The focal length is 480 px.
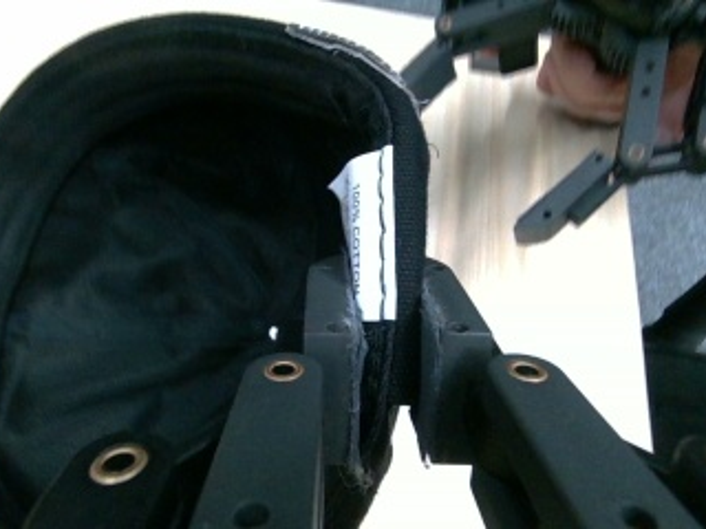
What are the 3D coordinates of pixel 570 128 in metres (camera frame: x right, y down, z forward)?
(0.131, -0.082, 0.294)

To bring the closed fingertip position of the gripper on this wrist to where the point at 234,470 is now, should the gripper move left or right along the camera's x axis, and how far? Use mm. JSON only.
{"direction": "left", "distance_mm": 18}

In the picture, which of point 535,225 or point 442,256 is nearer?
point 535,225

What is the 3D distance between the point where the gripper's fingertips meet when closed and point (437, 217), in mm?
156

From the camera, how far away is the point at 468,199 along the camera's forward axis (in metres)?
0.268

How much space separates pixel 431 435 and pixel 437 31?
0.189m

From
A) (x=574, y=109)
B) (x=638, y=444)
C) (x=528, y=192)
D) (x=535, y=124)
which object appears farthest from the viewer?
(x=535, y=124)

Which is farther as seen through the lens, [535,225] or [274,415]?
[535,225]

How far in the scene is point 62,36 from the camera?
29.0cm

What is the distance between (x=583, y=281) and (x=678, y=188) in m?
1.103

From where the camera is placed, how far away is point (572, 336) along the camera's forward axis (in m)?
0.241

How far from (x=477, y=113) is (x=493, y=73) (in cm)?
3.5

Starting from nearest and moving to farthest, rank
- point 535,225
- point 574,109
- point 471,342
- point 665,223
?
point 471,342 < point 535,225 < point 574,109 < point 665,223

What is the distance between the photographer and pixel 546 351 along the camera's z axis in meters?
0.237

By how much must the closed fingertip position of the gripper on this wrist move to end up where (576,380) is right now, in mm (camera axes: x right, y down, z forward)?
(102, 48, 118)

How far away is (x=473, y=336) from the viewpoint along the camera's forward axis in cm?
7.8

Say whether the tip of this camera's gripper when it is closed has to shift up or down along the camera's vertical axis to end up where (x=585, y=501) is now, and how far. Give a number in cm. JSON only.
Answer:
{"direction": "down", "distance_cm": 1.6}

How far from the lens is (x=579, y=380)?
0.232 metres

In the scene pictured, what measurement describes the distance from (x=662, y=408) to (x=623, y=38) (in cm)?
35.5

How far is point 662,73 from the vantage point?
0.578 feet

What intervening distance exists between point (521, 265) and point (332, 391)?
19.9cm

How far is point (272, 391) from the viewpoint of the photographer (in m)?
0.066

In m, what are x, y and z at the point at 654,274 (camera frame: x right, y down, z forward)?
(0.645, 0.021, 1.049)

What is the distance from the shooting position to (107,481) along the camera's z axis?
0.053m

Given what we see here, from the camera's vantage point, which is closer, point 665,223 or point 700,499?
point 700,499

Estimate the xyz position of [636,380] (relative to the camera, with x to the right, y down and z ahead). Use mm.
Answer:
(136, 56, 235)
